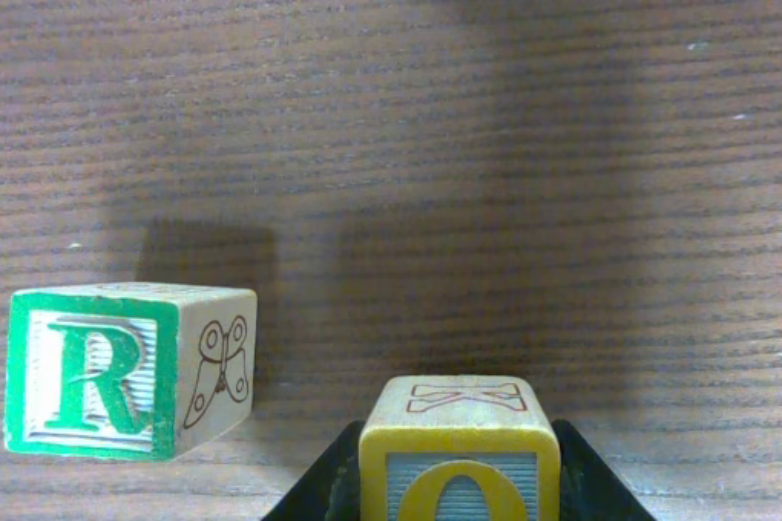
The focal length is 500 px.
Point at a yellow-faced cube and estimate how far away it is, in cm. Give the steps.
Pixel: (457, 454)
Edges: (361, 463), (558, 463)
Size in pixels = 558 - 361 = 197 px
Actual size ≈ 3.0 cm
Distance = focal length · actual size / size in pixels = 500 · 3.0 / 197 = 7.6 cm
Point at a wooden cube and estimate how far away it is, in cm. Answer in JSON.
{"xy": [131, 357], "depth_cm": 8.3}
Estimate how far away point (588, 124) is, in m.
0.11
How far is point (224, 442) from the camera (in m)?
0.11
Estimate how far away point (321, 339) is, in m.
0.11
